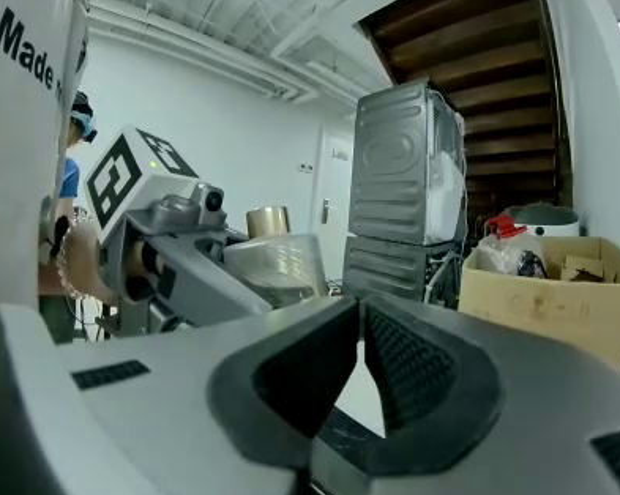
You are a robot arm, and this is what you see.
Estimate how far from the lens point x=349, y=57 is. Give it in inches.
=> 72.1
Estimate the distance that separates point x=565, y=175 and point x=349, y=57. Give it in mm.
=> 2626
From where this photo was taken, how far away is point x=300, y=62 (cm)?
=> 185.7
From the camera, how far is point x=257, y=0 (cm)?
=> 131.1
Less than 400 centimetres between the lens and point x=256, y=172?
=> Yes
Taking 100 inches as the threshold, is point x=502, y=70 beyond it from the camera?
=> No
